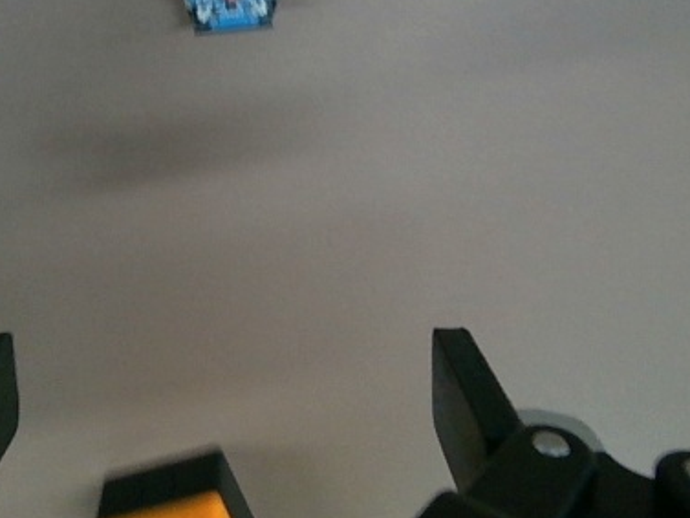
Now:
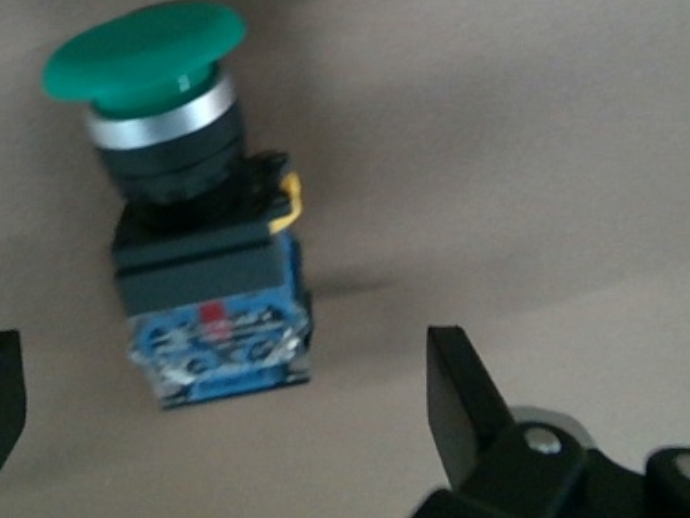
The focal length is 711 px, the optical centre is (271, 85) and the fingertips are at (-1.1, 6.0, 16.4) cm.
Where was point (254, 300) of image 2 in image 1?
out of view
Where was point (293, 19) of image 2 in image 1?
out of view
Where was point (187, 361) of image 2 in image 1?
[212, 5]
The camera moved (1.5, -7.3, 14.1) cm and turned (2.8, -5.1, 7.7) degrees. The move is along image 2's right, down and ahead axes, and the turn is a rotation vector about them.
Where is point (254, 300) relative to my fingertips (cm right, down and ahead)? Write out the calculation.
In image 1: out of view, so can't triangulate
Depth by eye ≈ 14.0 cm
Right of the camera = (x − centre x) × depth / focal length = (254 − 271) × 14.0 / 711 = -0.3 cm
Down from the camera = (y − centre y) × depth / focal length = (300 − 85) × 14.0 / 711 = 4.2 cm
Offset = (right, down, depth) − fingertips = (-0.3, 4.2, 14.0) − (-1.1, 6.0, 16.4) = (0.8, -1.8, -2.4) cm
Would closing now pinch that exact spot? no
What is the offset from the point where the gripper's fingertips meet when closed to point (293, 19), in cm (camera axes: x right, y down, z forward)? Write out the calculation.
In image 1: out of view, so can't triangulate
Depth by eye ≈ 15.2 cm
Right of the camera = (x − centre x) × depth / focal length = (293 − 271) × 15.2 / 711 = 0.5 cm
Down from the camera = (y − centre y) × depth / focal length = (19 − 85) × 15.2 / 711 = -1.4 cm
Offset = (right, down, depth) − fingertips = (0.5, -1.4, 15.2) − (-1.1, 6.0, 16.4) = (1.6, -7.4, -1.2) cm
Would closing now pinch that exact spot? no
